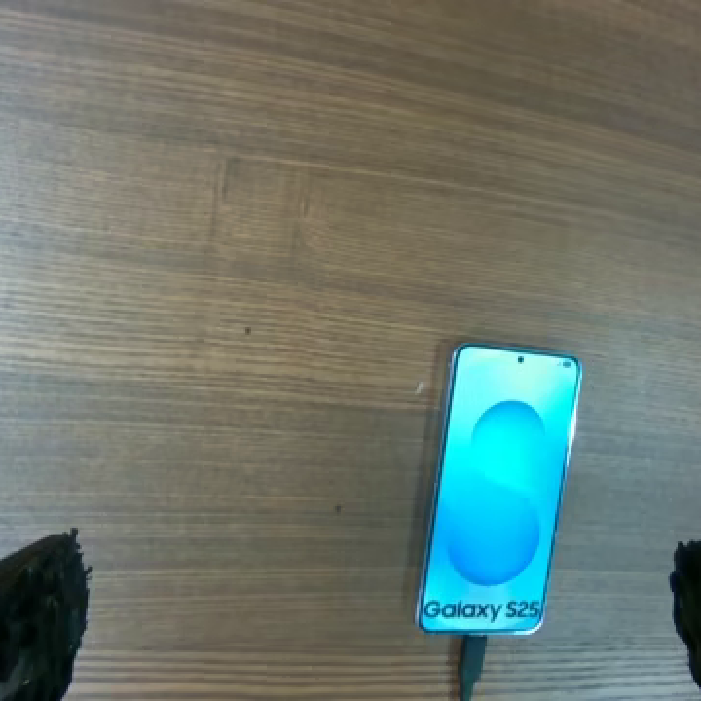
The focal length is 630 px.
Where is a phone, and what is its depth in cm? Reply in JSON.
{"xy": [511, 409], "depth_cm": 31.3}
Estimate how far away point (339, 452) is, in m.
0.299
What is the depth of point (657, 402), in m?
0.348
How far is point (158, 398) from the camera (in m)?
0.274
